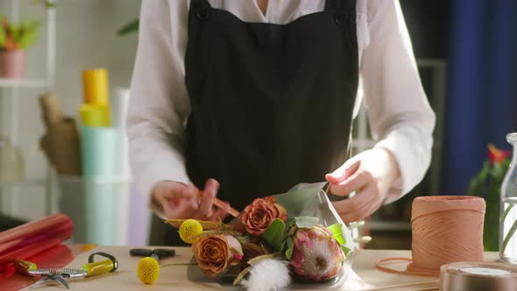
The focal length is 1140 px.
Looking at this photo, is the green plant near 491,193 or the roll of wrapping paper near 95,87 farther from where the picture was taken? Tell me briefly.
The roll of wrapping paper, I'd say.
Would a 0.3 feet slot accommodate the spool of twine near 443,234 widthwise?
No
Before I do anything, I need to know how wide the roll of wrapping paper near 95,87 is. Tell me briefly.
0.3 feet wide.
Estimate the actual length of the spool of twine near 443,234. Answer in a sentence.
It's 0.7 feet long.
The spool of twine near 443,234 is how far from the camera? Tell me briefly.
6.4 feet, roughly.
